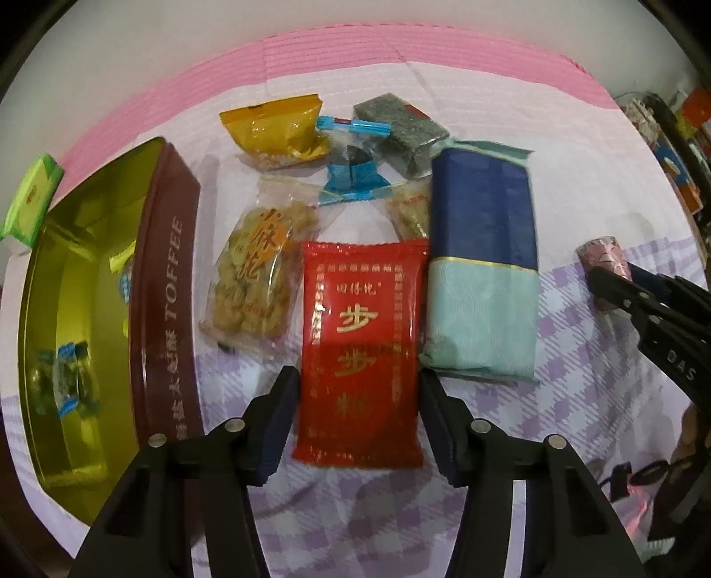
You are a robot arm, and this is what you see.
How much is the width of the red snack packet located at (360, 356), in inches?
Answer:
2.0 in
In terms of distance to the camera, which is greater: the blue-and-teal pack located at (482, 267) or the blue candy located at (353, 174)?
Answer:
The blue candy
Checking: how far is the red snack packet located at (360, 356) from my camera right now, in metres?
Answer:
0.114 m
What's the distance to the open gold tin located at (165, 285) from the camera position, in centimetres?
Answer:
11.2 cm
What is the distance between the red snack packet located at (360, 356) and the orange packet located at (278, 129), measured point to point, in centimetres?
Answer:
12.9 cm
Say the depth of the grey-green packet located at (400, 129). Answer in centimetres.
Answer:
12.9 cm
